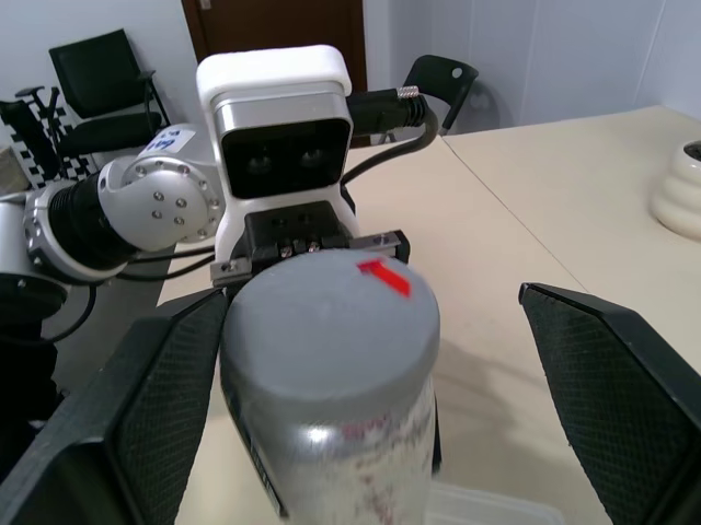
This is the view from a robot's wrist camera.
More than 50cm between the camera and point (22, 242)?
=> No
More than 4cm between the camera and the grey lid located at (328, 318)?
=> Yes
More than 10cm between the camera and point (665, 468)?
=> No
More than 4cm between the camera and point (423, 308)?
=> Yes
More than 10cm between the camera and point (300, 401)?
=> No
